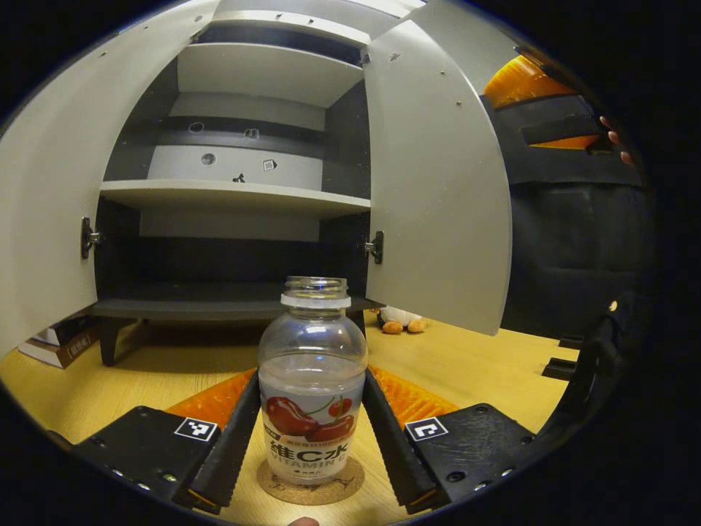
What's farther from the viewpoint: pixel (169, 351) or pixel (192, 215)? Pixel (192, 215).
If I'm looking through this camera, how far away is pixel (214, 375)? Around 11.4 in.
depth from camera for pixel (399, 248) Around 14.4 in.
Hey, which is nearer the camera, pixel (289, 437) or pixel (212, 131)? Pixel (289, 437).
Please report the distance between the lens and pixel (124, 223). Around 11.7 in.
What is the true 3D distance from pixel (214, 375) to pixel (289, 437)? Around 11.4 in.
